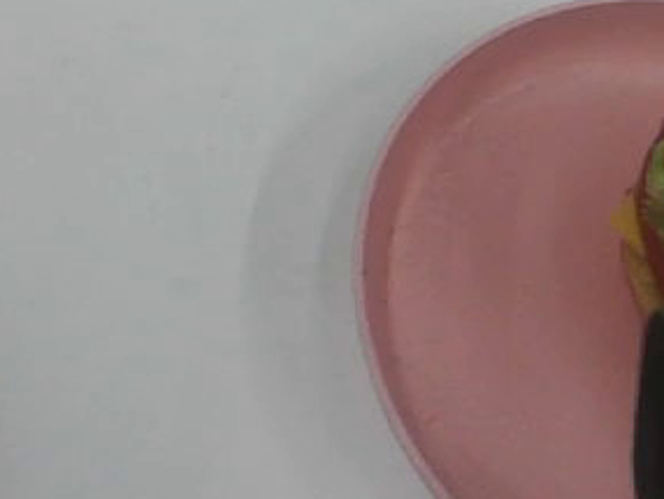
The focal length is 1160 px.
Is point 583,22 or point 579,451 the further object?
point 583,22

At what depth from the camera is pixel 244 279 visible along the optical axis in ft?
1.241

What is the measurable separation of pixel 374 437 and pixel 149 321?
3.10 inches

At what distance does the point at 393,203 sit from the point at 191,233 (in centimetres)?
6.8

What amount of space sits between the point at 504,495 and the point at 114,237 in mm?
146

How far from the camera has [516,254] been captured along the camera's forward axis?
37.8 cm

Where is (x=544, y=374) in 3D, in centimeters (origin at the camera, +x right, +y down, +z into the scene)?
(6.4, 3.7, 36.1)

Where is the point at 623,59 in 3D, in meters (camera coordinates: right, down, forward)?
(0.103, -0.067, 0.407)

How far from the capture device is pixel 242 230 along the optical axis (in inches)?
15.21

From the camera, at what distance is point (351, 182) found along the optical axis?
39.5 cm

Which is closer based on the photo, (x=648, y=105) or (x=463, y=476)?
(x=463, y=476)

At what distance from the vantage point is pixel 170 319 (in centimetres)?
37.2

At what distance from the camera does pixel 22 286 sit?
0.376 metres

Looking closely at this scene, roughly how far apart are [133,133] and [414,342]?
12.3 cm

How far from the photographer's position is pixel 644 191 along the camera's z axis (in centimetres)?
34.1

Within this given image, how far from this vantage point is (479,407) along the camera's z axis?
356 millimetres

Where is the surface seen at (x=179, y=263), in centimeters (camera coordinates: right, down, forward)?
(-4.9, 0.4, 38.0)

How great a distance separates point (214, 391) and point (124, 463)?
0.109 feet

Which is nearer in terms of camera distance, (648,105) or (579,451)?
(579,451)

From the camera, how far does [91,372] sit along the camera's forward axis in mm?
363

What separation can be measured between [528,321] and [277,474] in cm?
9.0
